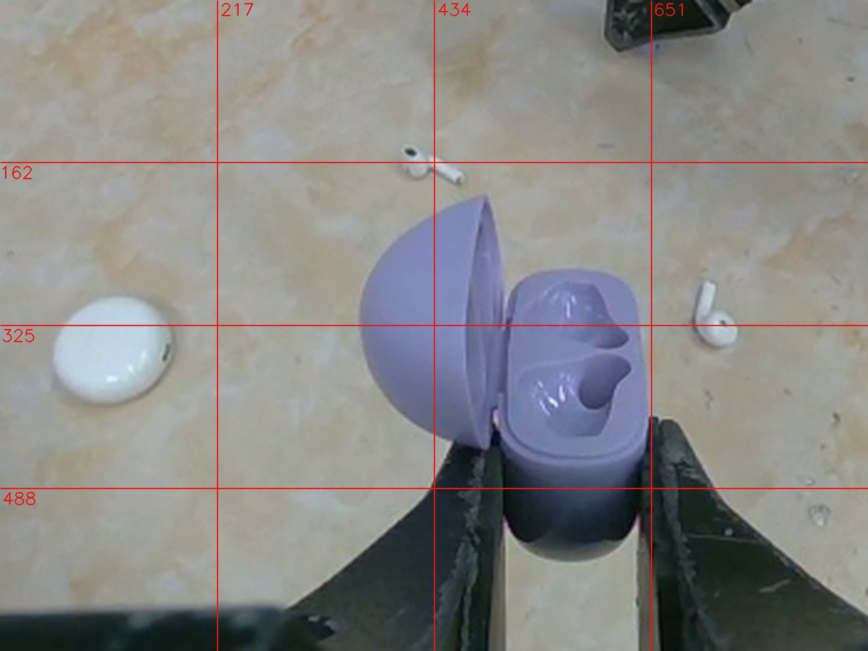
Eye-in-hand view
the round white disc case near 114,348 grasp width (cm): 5
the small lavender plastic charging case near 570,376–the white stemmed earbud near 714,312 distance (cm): 30
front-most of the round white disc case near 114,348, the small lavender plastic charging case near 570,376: small lavender plastic charging case
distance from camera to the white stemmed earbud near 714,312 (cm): 43
